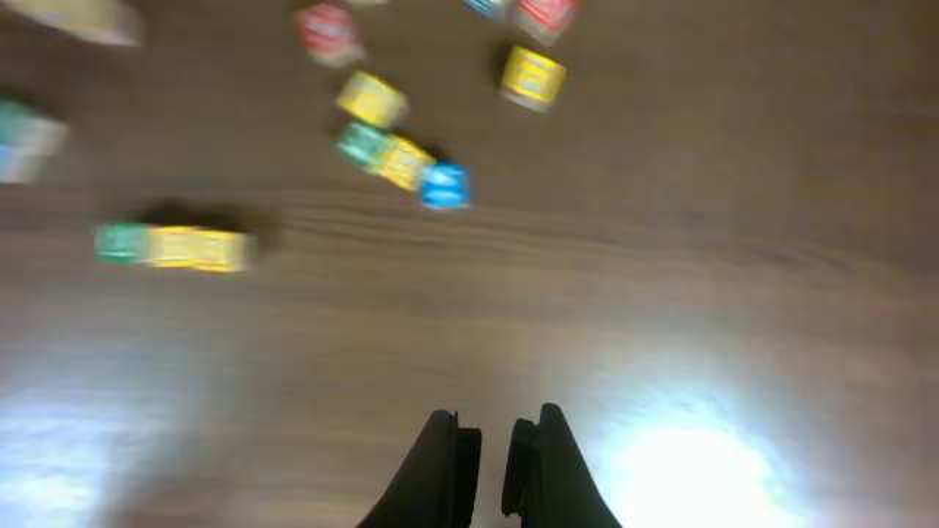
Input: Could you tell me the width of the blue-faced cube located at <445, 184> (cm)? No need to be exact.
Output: 4 cm wide.
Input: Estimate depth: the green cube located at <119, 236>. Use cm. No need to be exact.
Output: Maybe 36 cm.
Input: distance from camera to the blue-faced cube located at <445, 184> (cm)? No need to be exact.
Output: It's roughly 36 cm from the lens.
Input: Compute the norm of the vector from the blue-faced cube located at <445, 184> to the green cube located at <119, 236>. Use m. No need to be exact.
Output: They're about 0.25 m apart.
